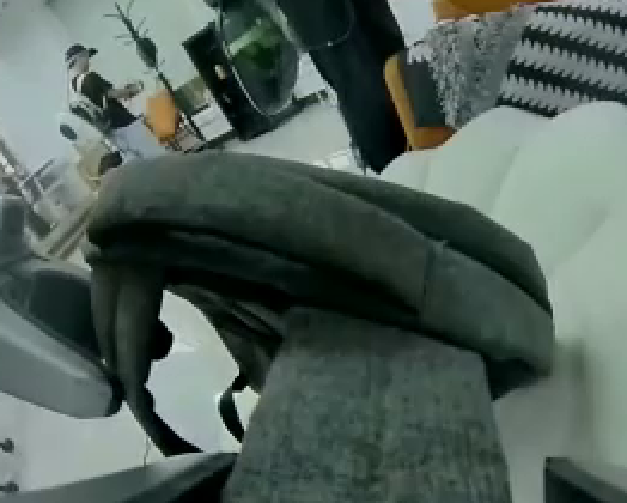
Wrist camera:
the striped seat at column 539, row 53 range from camera: 50 centimeters
pixel column 427, row 104 z-depth: 66 centimeters
pixel column 171, row 482 depth (from camera): 7 centimeters
pixel column 309, row 396 depth: 9 centimeters
